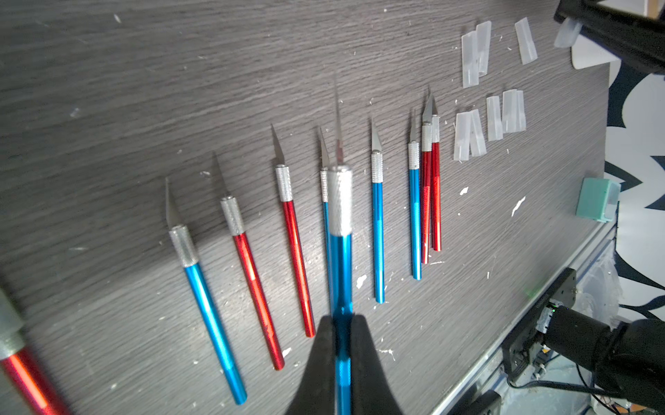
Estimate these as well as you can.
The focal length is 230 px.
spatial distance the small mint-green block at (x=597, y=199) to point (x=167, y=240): 54.3 cm.
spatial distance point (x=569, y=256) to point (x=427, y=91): 40.6 cm.
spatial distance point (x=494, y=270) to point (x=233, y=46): 32.6 cm.
